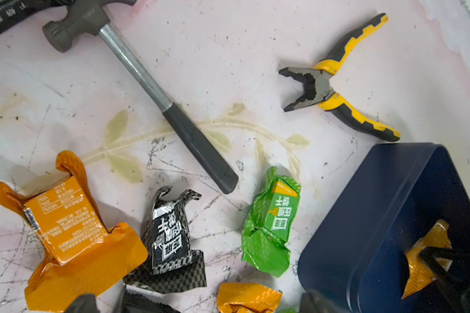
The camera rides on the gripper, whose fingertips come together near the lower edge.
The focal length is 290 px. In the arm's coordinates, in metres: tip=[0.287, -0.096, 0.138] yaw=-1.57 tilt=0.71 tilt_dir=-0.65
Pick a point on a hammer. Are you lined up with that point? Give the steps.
Hammer: pixel (140, 72)
Spot straight below the gripper: (122, 240)
Gap right in the image ≈ 0.010 m
Gap up in the image ≈ 0.106 m
Image right, in the arm's axes = (cos(yaw), sin(yaw)) = (cos(-1.57), sin(-1.57)) = (0.001, -1.000)
Image up, in the arm's axes = (-sin(yaw), cos(yaw)) = (1.000, 0.001)
Move = gap right × image right + gap up × image up = 0.010 × (0.001, -1.000) + 0.106 × (1.000, 0.001) = (0.106, -0.010) m
Target = tip + move = (0.287, -0.096) + (0.106, -0.010) = (0.393, -0.106) m
Length of the move = √(0.106² + (-0.010)²) = 0.106 m
Lined up (within 0.02 m)? 0.106 ≥ 0.02, so no
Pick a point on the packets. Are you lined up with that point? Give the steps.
Packets: pixel (269, 223)
Spot straight below the gripper: (122, 240)
Gap right in the image ≈ 0.117 m
Gap up in the image ≈ 0.003 m
Image right, in the arm's axes = (cos(yaw), sin(yaw)) = (cos(-1.57), sin(-1.57)) = (0.001, -1.000)
Image up, in the arm's axes = (-sin(yaw), cos(yaw)) = (1.000, 0.001)
Move = gap right × image right + gap up × image up = 0.117 × (0.001, -1.000) + 0.003 × (1.000, 0.001) = (0.003, -0.117) m
Target = tip + move = (0.287, -0.096) + (0.003, -0.117) = (0.290, -0.213) m
Length of the move = √(0.003² + (-0.117)²) = 0.117 m
Lined up (within 0.02 m)? 0.117 ≥ 0.02, so no
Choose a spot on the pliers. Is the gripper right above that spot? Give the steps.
Pliers: pixel (326, 87)
Spot straight below the gripper: (122, 240)
Gap right in the image ≈ 0.188 m
Gap up in the image ≈ 0.116 m
Image right, in the arm's axes = (cos(yaw), sin(yaw)) = (cos(-1.57), sin(-1.57)) = (0.001, -1.000)
Image up, in the arm's axes = (-sin(yaw), cos(yaw)) = (1.000, 0.001)
Move = gap right × image right + gap up × image up = 0.188 × (0.001, -1.000) + 0.116 × (1.000, 0.001) = (0.116, -0.188) m
Target = tip + move = (0.287, -0.096) + (0.116, -0.188) = (0.403, -0.284) m
Length of the move = √(0.116² + (-0.188)²) = 0.221 m
Lined up (within 0.02 m)? 0.221 ≥ 0.02, so no
